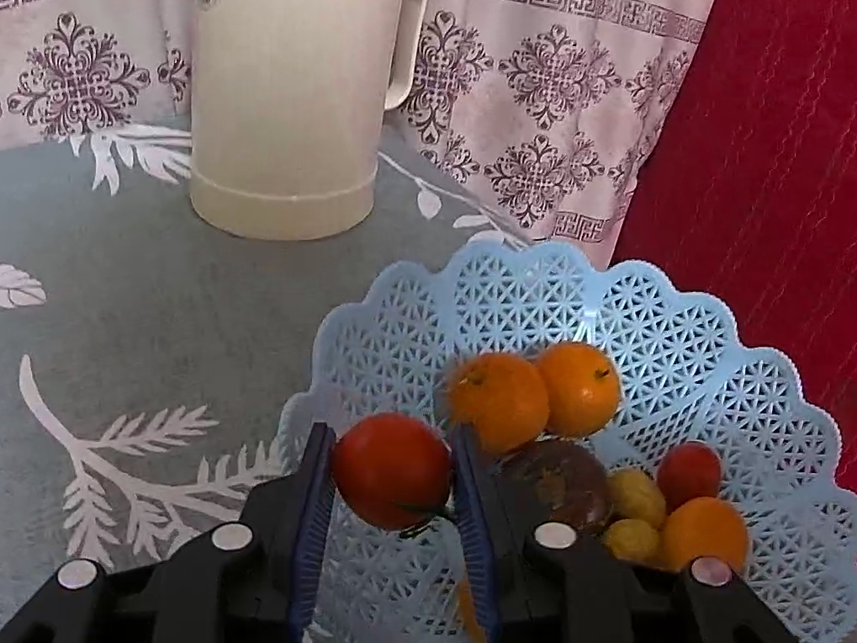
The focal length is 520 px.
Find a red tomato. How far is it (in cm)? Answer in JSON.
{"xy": [391, 471], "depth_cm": 10.7}
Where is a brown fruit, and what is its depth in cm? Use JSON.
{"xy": [558, 482], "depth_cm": 15.8}
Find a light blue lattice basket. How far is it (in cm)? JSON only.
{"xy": [563, 282], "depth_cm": 22.9}
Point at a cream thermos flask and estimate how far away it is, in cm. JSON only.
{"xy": [303, 38], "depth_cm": 24.0}
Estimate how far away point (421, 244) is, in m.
0.311
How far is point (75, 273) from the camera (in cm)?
24.6
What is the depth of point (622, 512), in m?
0.159
